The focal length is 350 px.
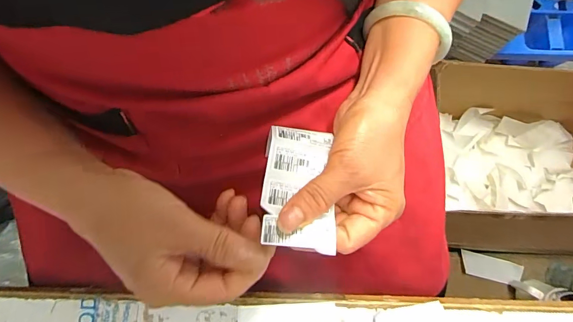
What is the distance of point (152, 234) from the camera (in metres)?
0.224

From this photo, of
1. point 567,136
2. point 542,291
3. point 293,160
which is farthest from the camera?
point 567,136

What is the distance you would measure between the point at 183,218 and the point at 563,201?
1.169 m

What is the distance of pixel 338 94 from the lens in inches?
12.25

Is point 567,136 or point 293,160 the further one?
point 567,136

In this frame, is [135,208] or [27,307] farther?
[27,307]

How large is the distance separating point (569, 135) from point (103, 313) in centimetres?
117.8

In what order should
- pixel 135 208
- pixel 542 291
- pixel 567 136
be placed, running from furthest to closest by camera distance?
pixel 567 136, pixel 542 291, pixel 135 208

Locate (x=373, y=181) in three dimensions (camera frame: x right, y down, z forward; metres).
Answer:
(0.058, 0.013, 0.236)

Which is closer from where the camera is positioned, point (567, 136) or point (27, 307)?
point (27, 307)

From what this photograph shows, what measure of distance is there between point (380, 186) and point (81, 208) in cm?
19.0

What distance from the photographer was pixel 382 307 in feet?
0.969

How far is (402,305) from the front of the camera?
292mm

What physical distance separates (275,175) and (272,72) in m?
0.079

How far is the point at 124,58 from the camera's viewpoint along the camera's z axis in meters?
0.223

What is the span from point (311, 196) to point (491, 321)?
191mm

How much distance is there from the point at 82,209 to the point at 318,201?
0.146 m

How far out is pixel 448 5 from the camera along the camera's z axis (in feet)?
0.867

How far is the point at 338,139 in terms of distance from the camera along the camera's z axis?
0.238 meters

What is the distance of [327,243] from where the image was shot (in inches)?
9.13

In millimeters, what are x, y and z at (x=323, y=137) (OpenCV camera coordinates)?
(30, -19, 278)

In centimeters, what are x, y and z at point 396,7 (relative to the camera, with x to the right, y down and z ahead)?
(8.4, -11.7, 26.1)

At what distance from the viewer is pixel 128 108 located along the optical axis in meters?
0.257
